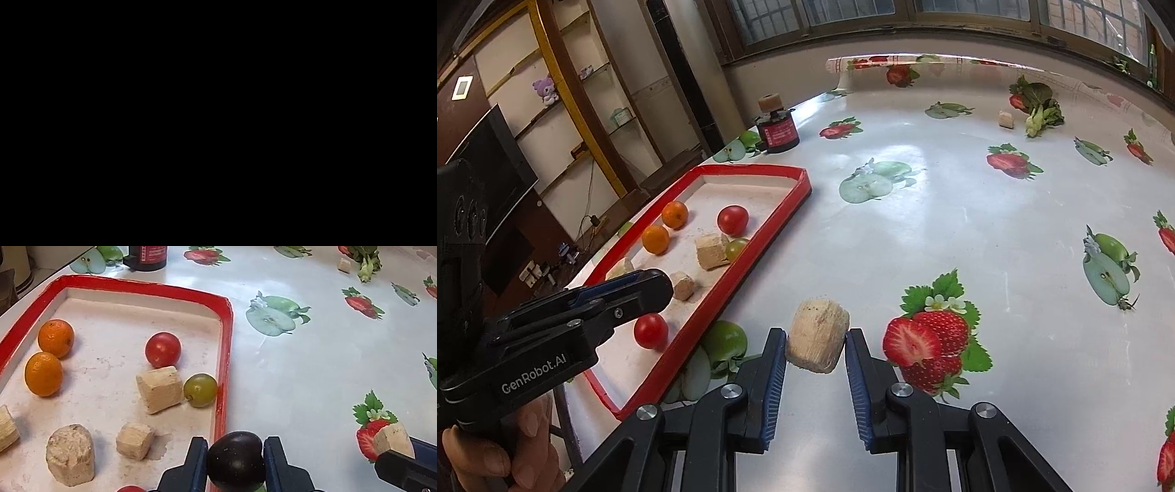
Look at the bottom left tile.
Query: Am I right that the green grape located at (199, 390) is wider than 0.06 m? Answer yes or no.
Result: no
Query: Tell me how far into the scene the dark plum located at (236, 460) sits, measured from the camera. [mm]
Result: 107 mm
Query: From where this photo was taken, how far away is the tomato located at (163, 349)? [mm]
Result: 225 mm
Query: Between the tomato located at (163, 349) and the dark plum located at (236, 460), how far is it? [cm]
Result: 14.3 cm
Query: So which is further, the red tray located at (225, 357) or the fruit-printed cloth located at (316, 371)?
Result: the fruit-printed cloth
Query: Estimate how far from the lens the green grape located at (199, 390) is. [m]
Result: 0.211 m
